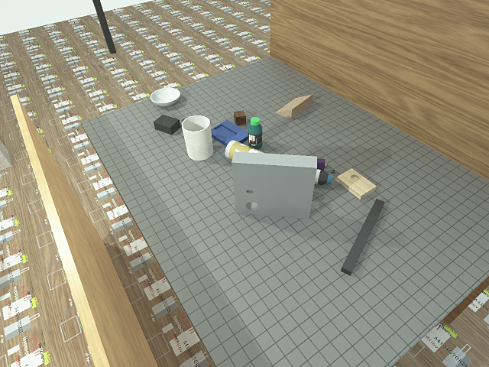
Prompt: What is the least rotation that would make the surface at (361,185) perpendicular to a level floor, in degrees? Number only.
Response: 89

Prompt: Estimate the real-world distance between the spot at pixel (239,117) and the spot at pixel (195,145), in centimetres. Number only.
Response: 24.3

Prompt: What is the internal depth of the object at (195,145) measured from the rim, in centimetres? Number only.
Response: 11.7

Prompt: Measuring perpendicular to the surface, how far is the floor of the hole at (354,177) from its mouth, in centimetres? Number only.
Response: 0.8

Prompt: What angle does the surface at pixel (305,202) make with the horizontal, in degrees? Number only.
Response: 90

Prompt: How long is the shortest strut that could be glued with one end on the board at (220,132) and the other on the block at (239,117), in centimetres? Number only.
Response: 1.3

